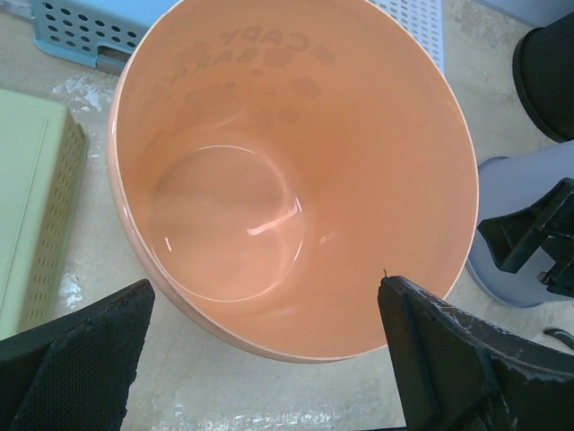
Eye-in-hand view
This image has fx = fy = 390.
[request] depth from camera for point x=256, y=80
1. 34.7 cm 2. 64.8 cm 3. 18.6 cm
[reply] 1
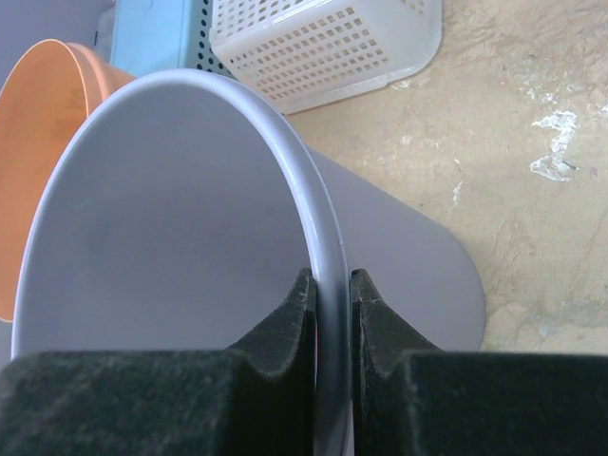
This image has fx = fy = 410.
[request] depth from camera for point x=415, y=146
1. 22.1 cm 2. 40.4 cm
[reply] 2
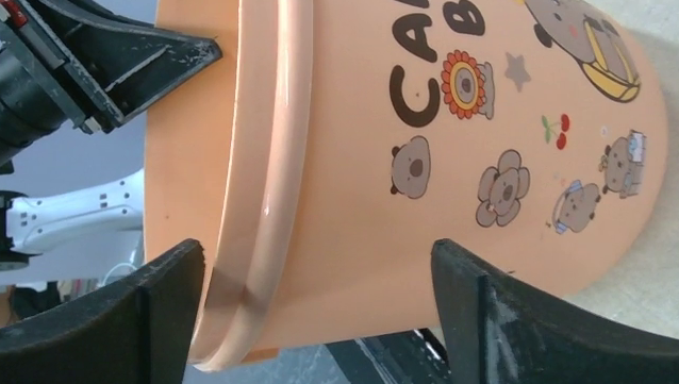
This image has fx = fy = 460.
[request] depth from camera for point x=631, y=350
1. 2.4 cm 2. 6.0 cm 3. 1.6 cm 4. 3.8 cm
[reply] 2
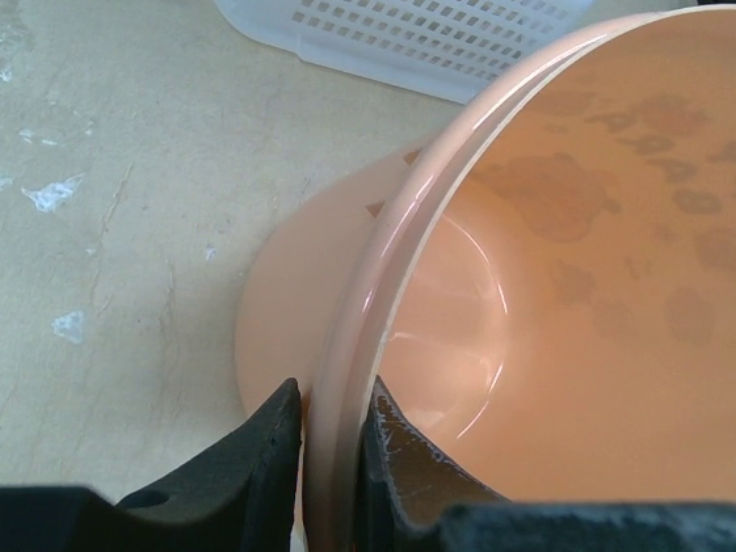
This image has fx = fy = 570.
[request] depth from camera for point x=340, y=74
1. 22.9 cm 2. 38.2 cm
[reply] 2
